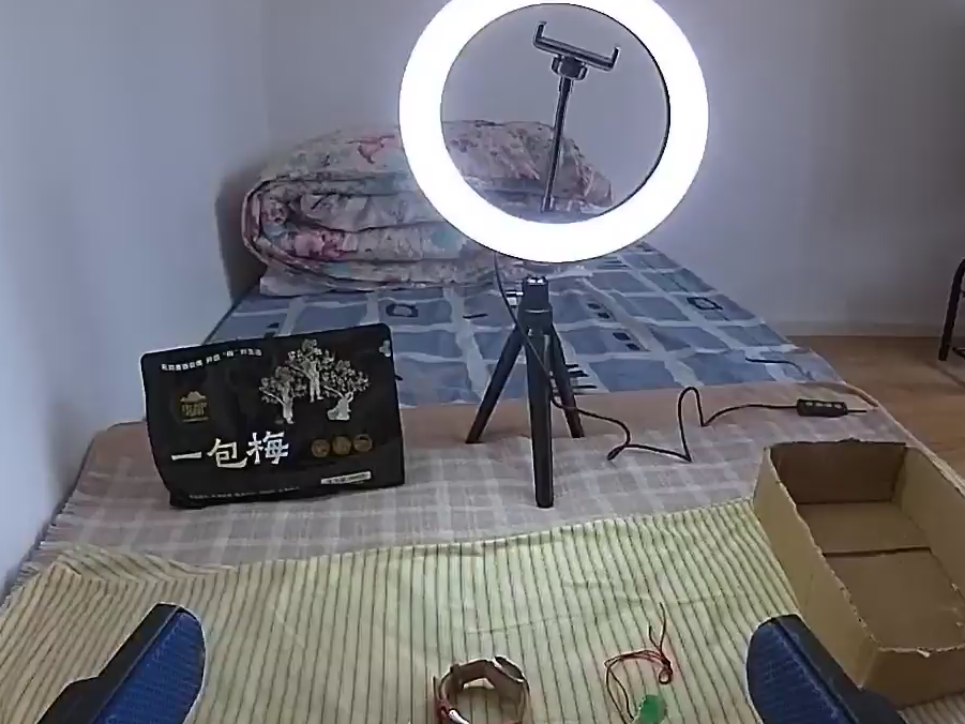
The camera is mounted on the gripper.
Tapping the black snack bag at x=273, y=416 on its left edge sends it which way, away from the centre or toward the centre of the image?
(a) away from the centre
(b) toward the centre
b
After the wrist spins the camera 360 degrees about its viewing axis, where does the black snack bag at x=273, y=416 appear, left or right?
(a) left
(b) right
a
